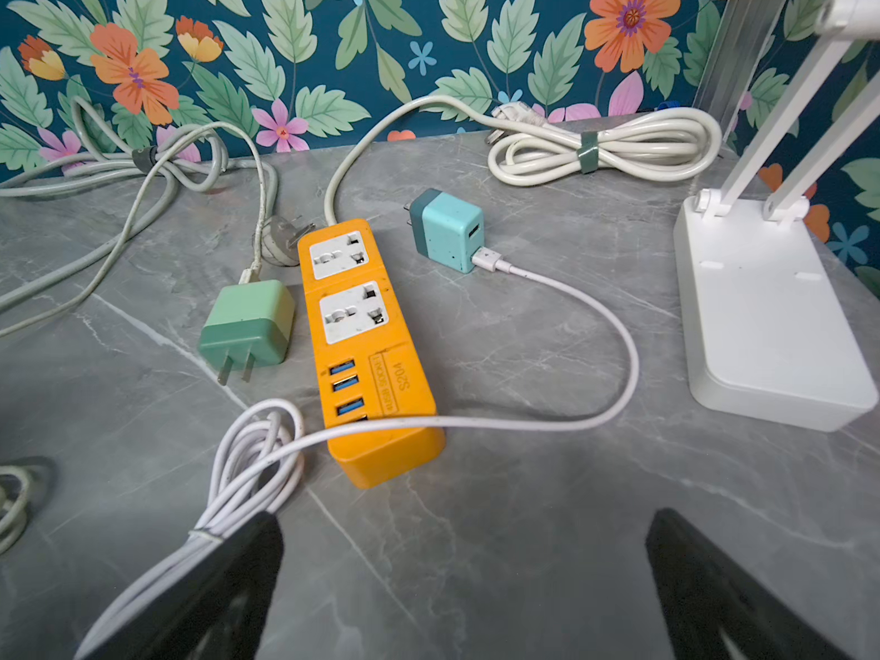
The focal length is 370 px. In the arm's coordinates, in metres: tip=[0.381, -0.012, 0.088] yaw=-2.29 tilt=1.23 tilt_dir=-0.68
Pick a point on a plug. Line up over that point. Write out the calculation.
Plug: at (245, 334)
Where the gripper would land: (473, 593)
Gap right in the picture ≈ -0.126 m
Gap up in the picture ≈ 0.110 m
Picture right, in the arm's axes = (cos(yaw), sin(yaw)) = (cos(-2.29), sin(-2.29)) = (-0.659, -0.752)
Picture up, in the arm's axes = (-sin(yaw), cos(yaw)) = (0.752, -0.659)
Move = gap right · picture right + gap up · picture up = -0.126 · (-0.659, -0.752) + 0.110 · (0.752, -0.659) = (0.166, 0.022) m
New position = tip + move = (0.381, -0.012) + (0.166, 0.022) = (0.547, 0.010) m
Distance to move = √(0.166² + 0.022²) = 0.167 m
Lined up already (within 0.02 m)? 0.167 ≥ 0.02, so no
